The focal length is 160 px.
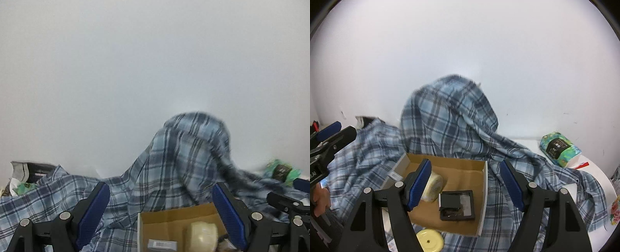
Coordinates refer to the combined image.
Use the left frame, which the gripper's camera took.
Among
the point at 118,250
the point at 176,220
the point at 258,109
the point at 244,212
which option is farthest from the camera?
the point at 258,109

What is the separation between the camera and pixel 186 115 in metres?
0.352

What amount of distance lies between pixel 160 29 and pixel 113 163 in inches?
15.90

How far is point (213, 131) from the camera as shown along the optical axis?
308 mm

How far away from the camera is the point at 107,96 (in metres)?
0.402

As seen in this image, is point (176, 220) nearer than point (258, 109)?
Yes

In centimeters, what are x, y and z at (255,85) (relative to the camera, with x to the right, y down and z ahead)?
(32.4, -14.0, 42.6)

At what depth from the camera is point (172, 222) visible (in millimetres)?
311

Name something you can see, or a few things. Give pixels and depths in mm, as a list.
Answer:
- barcode (162,249): 194 mm
- cream round jar (201,236): 206 mm
- open cardboard box (174,214): 309 mm

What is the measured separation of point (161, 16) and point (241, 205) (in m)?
0.451

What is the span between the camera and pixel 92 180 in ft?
1.170

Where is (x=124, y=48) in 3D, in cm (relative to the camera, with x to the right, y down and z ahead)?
(-8.1, -20.5, 37.5)

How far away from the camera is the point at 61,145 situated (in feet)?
1.370

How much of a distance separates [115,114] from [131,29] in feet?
0.776

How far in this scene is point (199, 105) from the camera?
1.412 feet

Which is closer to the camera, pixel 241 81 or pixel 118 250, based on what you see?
pixel 118 250

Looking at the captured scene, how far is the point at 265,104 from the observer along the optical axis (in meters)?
0.444

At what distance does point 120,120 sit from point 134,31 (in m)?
0.247
